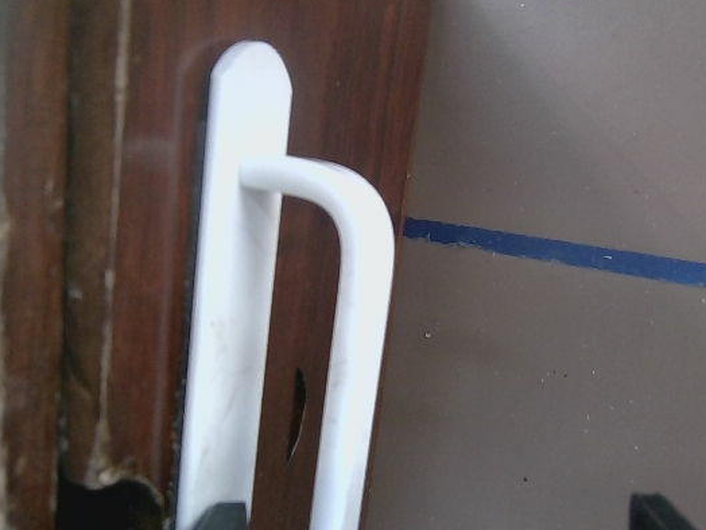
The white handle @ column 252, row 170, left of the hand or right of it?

left

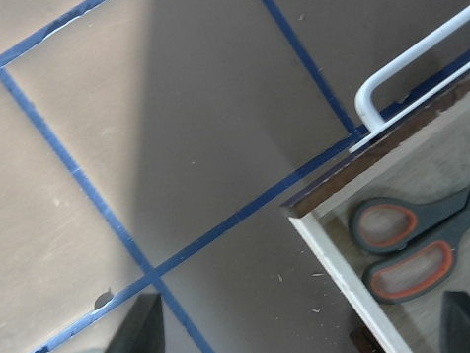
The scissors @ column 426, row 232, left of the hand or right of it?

right

